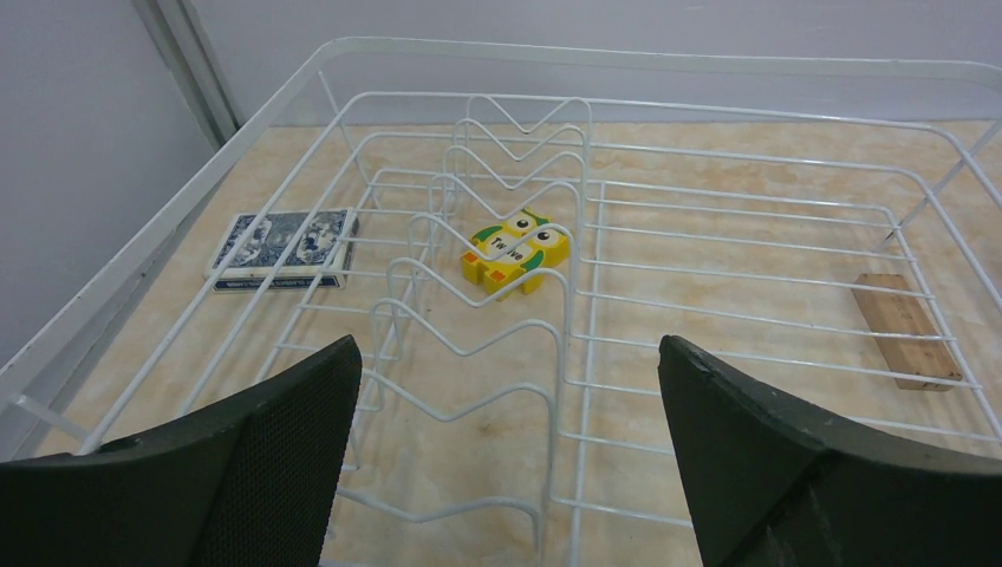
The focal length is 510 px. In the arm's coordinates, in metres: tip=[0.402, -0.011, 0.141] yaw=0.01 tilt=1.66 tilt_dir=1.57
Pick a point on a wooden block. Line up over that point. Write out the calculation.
Wooden block: pixel (904, 328)
Spot straight below the gripper: (519, 517)
Offset right in the picture ≈ 0.222 m
Offset up in the picture ≈ 0.094 m
Picture right, in the arm's axes = (cos(yaw), sin(yaw)) = (cos(0.01), sin(0.01)) = (1.000, 0.010)
Picture up, in the arm's axes = (-sin(yaw), cos(yaw)) = (-0.010, 1.000)
Move = offset right * picture right + offset up * picture up = 0.222 * (1.000, 0.010) + 0.094 * (-0.010, 1.000) = (0.221, 0.096) m
Goal = tip + move = (0.402, -0.011) + (0.221, 0.096) = (0.623, 0.085) m
Distance to move = sqrt(0.221^2 + 0.096^2) = 0.241 m
Lined up before moving (within 0.02 m)? 0.241 >= 0.02, so no
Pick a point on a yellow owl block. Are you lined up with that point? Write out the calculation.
Yellow owl block: pixel (515, 252)
Spot straight below the gripper: (519, 517)
Offset right in the picture ≈ 0.001 m
Offset up in the picture ≈ 0.161 m
Picture right, in the arm's axes = (cos(yaw), sin(yaw)) = (cos(0.01), sin(0.01)) = (1.000, 0.010)
Picture up, in the arm's axes = (-sin(yaw), cos(yaw)) = (-0.010, 1.000)
Move = offset right * picture right + offset up * picture up = 0.001 * (1.000, 0.010) + 0.161 * (-0.010, 1.000) = (-0.001, 0.161) m
Goal = tip + move = (0.402, -0.011) + (-0.001, 0.161) = (0.401, 0.150) m
Distance to move = sqrt((-0.001)^2 + 0.161^2) = 0.161 m
Lined up (within 0.02 m)? 0.161 >= 0.02, so no
